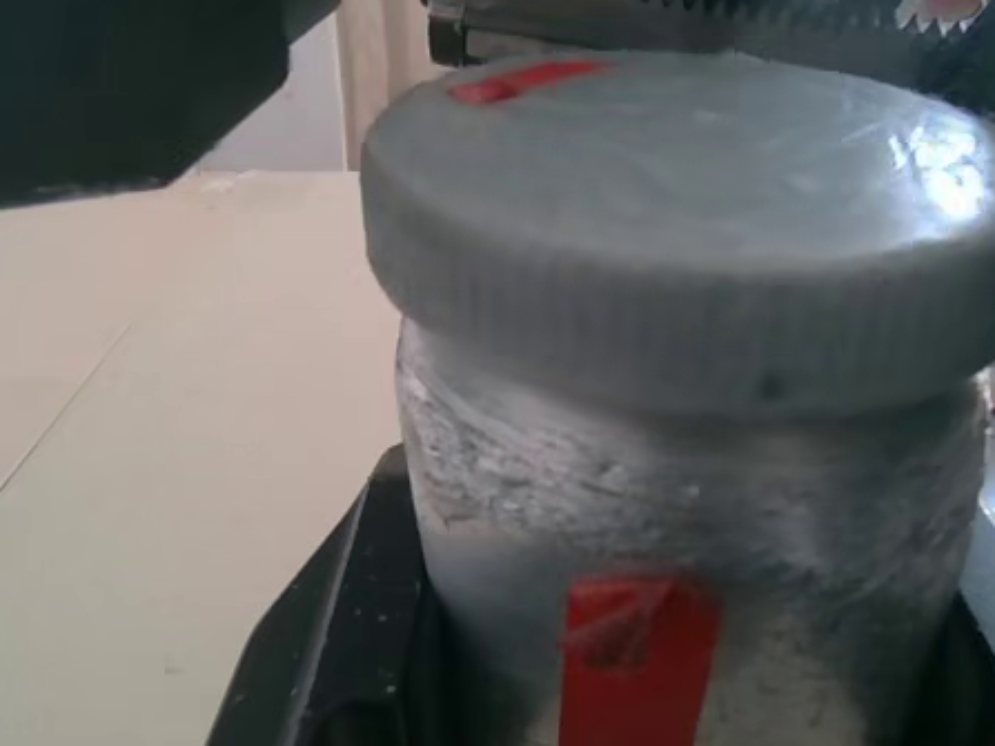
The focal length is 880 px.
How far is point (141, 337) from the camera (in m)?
0.450
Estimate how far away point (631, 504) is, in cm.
5.5
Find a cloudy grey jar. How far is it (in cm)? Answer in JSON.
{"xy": [706, 292], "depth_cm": 5.1}
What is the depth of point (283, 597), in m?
0.067
